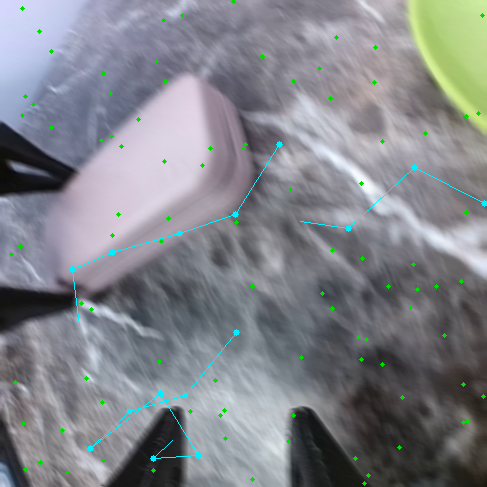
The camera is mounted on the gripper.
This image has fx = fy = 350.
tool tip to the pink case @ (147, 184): 11 cm
